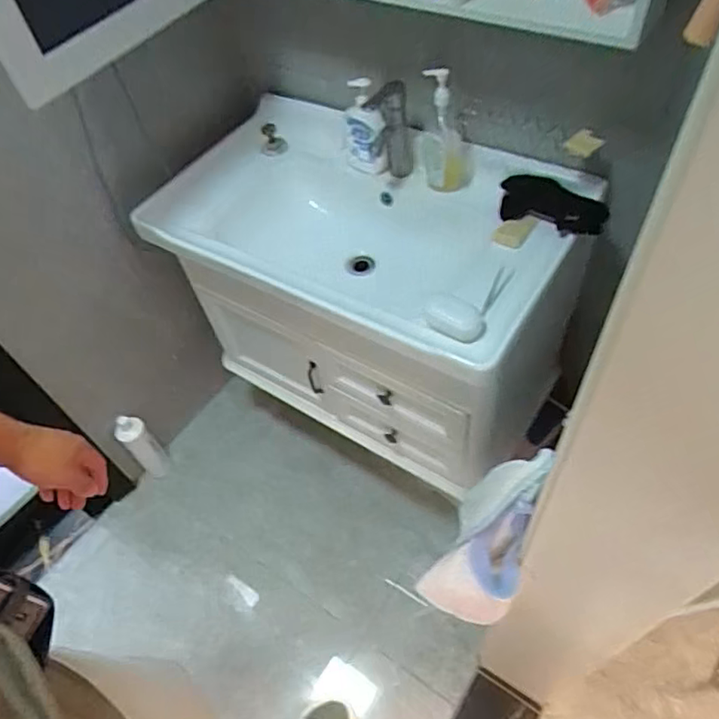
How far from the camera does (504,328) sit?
882 mm

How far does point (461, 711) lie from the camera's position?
1268 mm

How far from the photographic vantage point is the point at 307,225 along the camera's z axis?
1.291m

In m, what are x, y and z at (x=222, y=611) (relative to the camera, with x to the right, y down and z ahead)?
(-0.346, 0.638, 1.433)

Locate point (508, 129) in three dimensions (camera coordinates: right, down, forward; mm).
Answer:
(266, -411, 1011)

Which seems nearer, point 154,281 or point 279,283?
point 279,283

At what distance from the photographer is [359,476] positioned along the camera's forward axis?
5.298ft

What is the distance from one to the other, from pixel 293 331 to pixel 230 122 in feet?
1.752

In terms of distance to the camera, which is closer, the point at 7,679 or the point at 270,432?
the point at 7,679

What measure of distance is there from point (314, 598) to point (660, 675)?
2.686 feet

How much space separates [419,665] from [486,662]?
0.156m

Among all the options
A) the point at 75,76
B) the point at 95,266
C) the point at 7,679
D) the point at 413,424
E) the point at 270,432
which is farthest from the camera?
the point at 270,432

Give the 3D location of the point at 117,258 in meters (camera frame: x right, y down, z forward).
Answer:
(-0.650, -0.272, 1.519)

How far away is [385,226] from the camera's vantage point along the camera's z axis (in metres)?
1.193

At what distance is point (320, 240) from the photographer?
1.268m

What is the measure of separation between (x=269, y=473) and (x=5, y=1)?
3.960 ft

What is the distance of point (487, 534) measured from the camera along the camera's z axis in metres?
0.719

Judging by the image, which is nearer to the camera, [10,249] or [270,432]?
[10,249]

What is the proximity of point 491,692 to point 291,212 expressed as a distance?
3.869 ft

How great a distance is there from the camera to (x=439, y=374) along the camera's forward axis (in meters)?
0.902

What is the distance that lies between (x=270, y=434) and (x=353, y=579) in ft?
1.612

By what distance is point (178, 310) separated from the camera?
63.87 inches

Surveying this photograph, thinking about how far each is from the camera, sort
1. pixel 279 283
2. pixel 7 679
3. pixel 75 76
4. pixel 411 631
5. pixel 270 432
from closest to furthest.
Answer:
1. pixel 7 679
2. pixel 75 76
3. pixel 279 283
4. pixel 411 631
5. pixel 270 432
